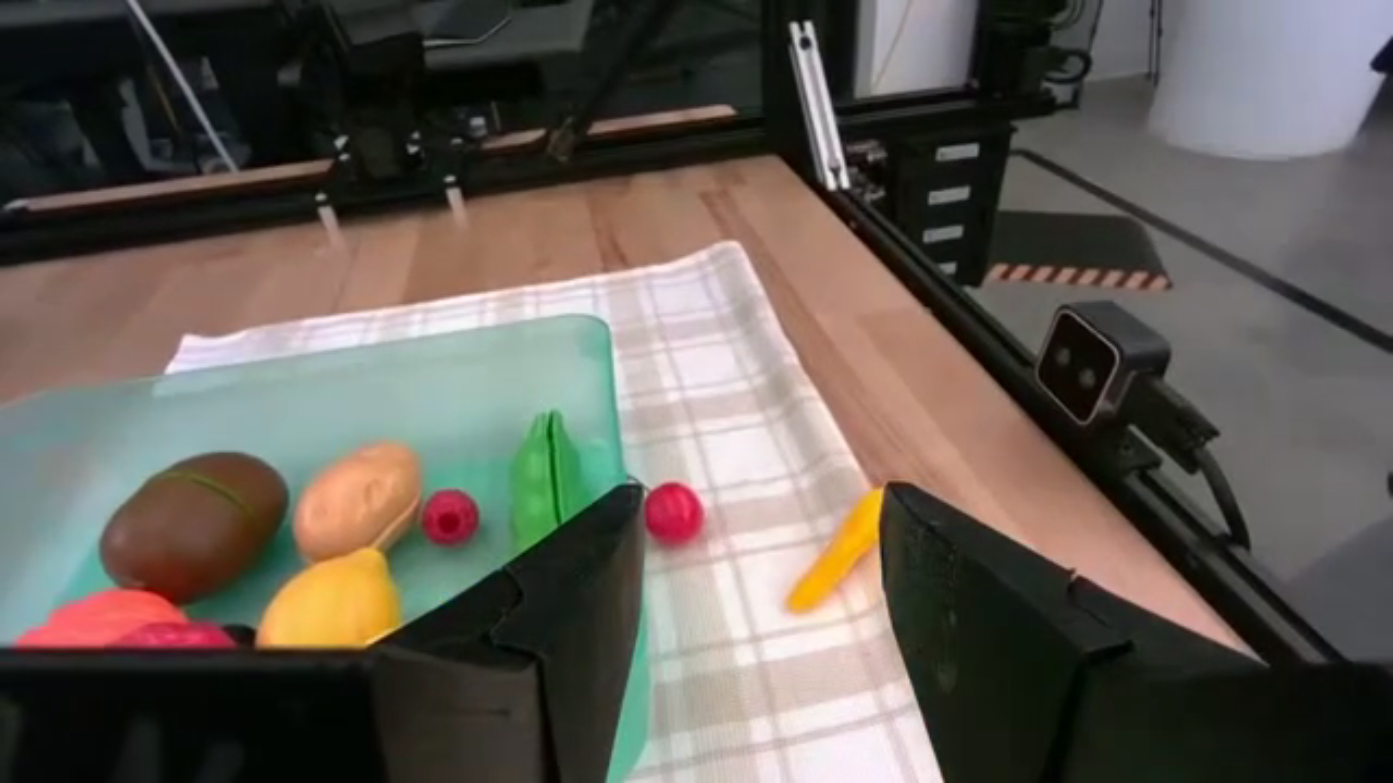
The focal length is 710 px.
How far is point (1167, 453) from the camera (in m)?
0.294
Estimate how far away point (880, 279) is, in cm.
47.1
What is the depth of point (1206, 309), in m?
1.977
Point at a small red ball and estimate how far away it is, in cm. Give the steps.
Pixel: (675, 514)
Edge pixels: (674, 483), (674, 544)
Size in pixels = 544 - 483 = 61 px
Physical size: about 2.5 cm
Depth = focal length * physical size / size in pixels = 710 * 2.5 / 61 = 29.1 cm
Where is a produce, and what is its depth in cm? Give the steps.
Pixel: (190, 529)
Edge pixels: (149, 479), (242, 573)
Size in pixels = sqrt((242 - 149)^2 + (573 - 479)^2) = 132 px
Physical size: about 5.1 cm
Depth = focal length * physical size / size in pixels = 710 * 5.1 / 132 = 27.4 cm
